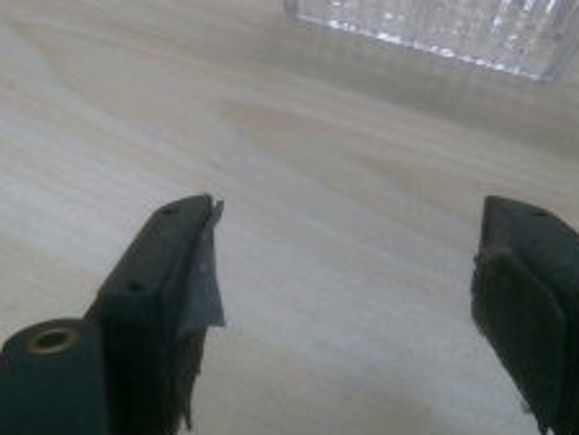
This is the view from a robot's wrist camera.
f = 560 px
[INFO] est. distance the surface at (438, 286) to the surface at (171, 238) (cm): 9
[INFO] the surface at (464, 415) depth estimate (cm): 14
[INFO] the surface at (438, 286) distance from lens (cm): 15
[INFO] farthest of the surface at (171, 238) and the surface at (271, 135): surface at (271, 135)
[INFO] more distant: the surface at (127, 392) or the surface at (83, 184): surface at (83, 184)
